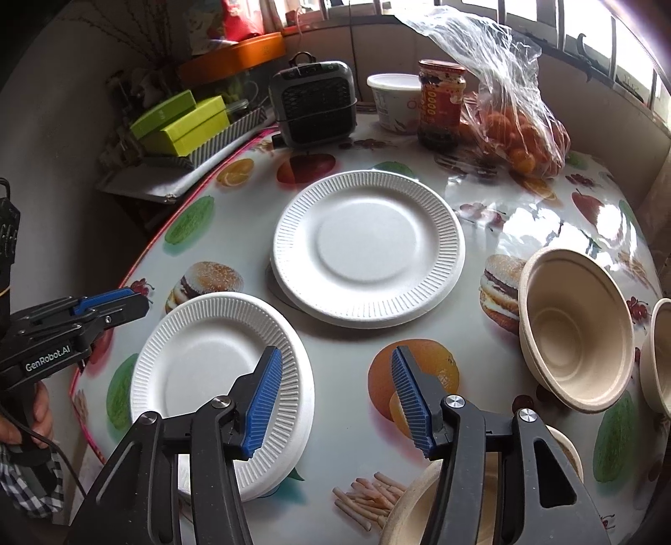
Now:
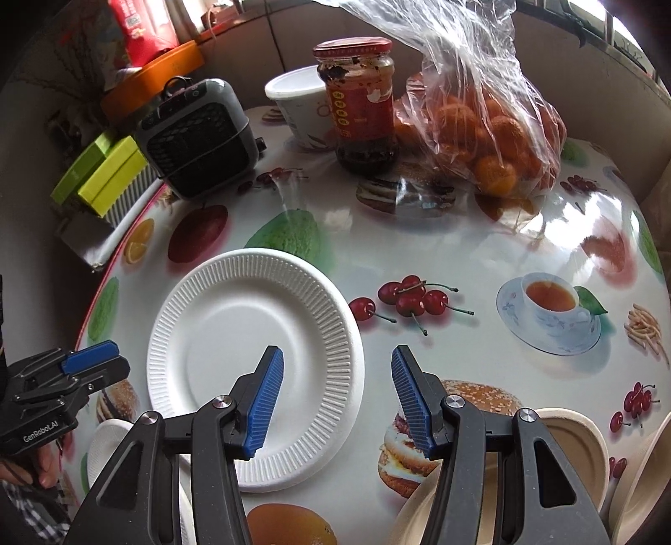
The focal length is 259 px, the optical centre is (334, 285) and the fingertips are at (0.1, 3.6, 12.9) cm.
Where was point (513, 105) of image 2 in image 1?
[534, 118]
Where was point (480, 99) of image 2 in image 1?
[514, 112]
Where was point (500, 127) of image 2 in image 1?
[526, 130]
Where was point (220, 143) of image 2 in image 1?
[338, 107]
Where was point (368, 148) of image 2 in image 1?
[443, 132]
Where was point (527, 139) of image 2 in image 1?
[542, 139]
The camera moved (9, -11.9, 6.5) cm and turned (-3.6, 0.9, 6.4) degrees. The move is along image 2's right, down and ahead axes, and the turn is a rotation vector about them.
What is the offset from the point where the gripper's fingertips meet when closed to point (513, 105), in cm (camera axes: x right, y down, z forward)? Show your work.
Same point in image 1: (534, 118)
Lens distortion: too large to triangulate
Depth ≈ 14.9 cm
Right of the camera ≈ 16.3 cm
Down from the camera ≈ -16.5 cm
From the fingertips = (right, down, depth) - fingertips = (16.3, -16.5, 14.9) - (0.1, 3.6, 12.9) = (16.2, -20.1, 2.0) cm
If I closed now, would that point be between the fingertips? no
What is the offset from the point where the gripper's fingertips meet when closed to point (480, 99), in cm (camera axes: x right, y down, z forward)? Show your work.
Same point in image 1: (514, 112)
Lens distortion: too large to triangulate
Depth ≈ 15.7 cm
Right of the camera ≈ 12.9 cm
Down from the camera ≈ -16.4 cm
From the fingertips = (right, down, depth) - fingertips = (12.9, -16.4, 15.7) - (0.1, 3.6, 12.9) = (12.8, -20.0, 2.8) cm
If I closed now, would that point be between the fingertips? no
